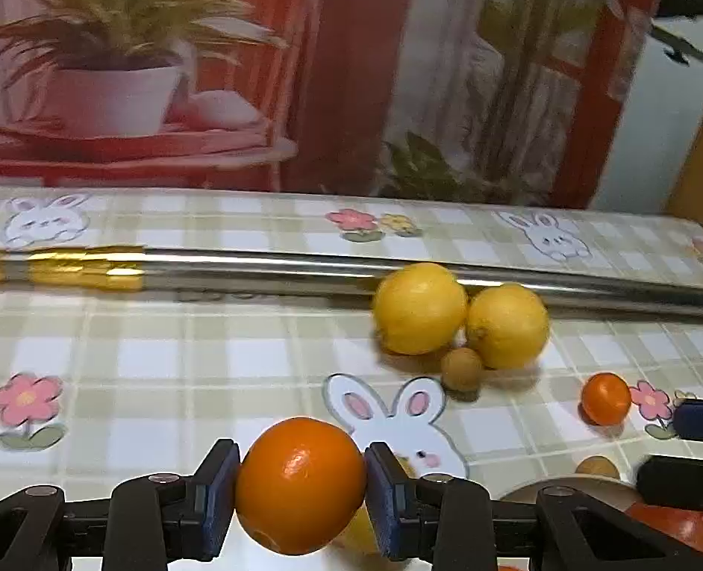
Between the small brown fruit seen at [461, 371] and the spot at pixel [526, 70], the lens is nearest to the small brown fruit seen at [461, 371].
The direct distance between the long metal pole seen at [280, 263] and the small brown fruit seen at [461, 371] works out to one hundred thirty-six millimetres.
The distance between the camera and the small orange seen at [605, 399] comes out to three hundred twenty-three millimetres.
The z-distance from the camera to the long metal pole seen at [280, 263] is three hundred sixty-six millimetres.
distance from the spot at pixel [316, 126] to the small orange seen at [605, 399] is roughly four hundred eighty millimetres
